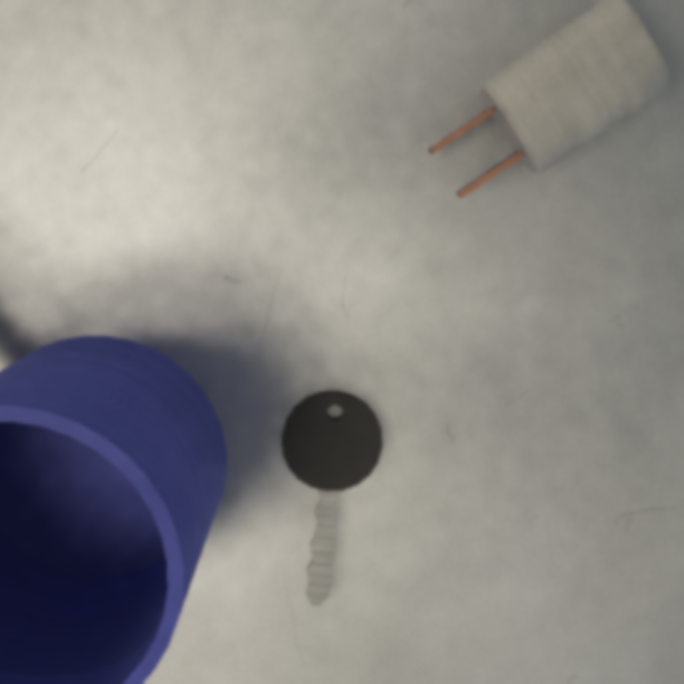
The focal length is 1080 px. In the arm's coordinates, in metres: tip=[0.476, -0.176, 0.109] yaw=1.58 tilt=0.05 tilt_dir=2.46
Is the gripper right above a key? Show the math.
Key: pixel (329, 466)
Where the gripper would land: (357, 371)
Error right in the picture ≈ -0.008 m
Error up in the picture ≈ -0.025 m
Picture right, in the arm's axes = (cos(yaw), sin(yaw)) = (cos(1.58), sin(1.58)) = (-0.009, 1.000)
Picture up, in the arm's axes = (-sin(yaw), cos(yaw)) = (-1.000, -0.009)
Move = error right × picture right + error up × picture up = -0.008 × (-0.009, 1.000) + (-0.025) × (-1.000, -0.009) = (0.025, -0.008) m
New position = tip + move = (0.476, -0.176) + (0.025, -0.008) = (0.501, -0.184) m
Distance to move = √(0.025² + (-0.008)²) = 0.026 m
Lined up (within 0.02 m)? 0.026 ≥ 0.02, so no
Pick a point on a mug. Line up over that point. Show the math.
Mug: pixel (25, 483)
Where the gripper would land: (357, 371)
Error right in the picture ≈ -0.087 m
Error up in the picture ≈ -0.029 m
Picture right, in the arm's axes = (cos(yaw), sin(yaw)) = (cos(1.58), sin(1.58)) = (-0.009, 1.000)
Picture up, in the arm's axes = (-sin(yaw), cos(yaw)) = (-1.000, -0.009)
Move = error right × picture right + error up × picture up = -0.087 × (-0.009, 1.000) + (-0.029) × (-1.000, -0.009) = (0.030, -0.087) m
New position = tip + move = (0.476, -0.176) + (0.030, -0.087) = (0.506, -0.263) m
Distance to move = √(0.030² + (-0.087)²) = 0.092 m
Lined up already (within 0.02 m)? 0.092 ≥ 0.02, so no
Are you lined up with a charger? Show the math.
Charger: pixel (570, 88)
Where the gripper would land: (357, 371)
Error right in the picture ≈ 0.049 m
Error up in the picture ≈ 0.071 m
Picture right, in the arm's axes = (cos(yaw), sin(yaw)) = (cos(1.58), sin(1.58)) = (-0.009, 1.000)
Picture up, in the arm's axes = (-sin(yaw), cos(yaw)) = (-1.000, -0.009)
Move = error right × picture right + error up × picture up = 0.049 × (-0.009, 1.000) + 0.071 × (-1.000, -0.009) = (-0.071, 0.048) m
New position = tip + move = (0.476, -0.176) + (-0.071, 0.048) = (0.405, -0.128) m
Distance to move = √((-0.071)² + 0.048²) = 0.086 m
Lined up (within 0.02 m)? 0.086 ≥ 0.02, so no
